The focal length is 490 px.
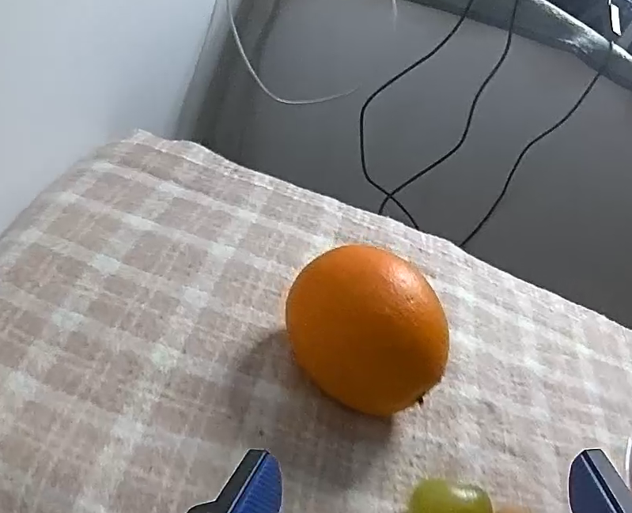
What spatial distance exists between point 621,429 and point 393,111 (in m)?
0.41

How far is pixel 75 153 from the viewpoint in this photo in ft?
0.97

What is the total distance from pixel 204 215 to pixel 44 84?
12.7 cm

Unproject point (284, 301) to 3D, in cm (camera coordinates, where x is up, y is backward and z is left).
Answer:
(-2.2, -24.5, 1.6)

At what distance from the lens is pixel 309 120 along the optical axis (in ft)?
1.87

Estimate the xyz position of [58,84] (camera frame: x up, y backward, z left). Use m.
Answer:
(0.103, -0.243, 0.154)

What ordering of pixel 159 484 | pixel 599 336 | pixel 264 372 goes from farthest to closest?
pixel 599 336 → pixel 264 372 → pixel 159 484

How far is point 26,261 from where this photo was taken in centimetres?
21.3

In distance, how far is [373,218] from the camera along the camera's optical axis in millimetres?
331

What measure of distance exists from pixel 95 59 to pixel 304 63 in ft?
1.02

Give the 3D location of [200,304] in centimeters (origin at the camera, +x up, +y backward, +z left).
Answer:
(-2.1, -22.7, 5.5)

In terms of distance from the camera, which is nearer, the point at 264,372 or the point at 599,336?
the point at 264,372

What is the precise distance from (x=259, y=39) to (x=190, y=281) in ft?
1.35

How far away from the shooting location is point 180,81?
438 mm

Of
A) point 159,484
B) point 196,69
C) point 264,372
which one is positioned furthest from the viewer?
point 196,69

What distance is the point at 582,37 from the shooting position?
45.1 centimetres

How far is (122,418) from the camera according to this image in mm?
170

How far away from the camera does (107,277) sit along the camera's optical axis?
222mm

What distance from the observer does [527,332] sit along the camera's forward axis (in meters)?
0.29

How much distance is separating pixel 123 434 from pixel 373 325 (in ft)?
0.34

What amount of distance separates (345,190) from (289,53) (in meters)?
0.18

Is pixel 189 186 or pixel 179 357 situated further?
pixel 189 186

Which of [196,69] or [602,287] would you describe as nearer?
[196,69]
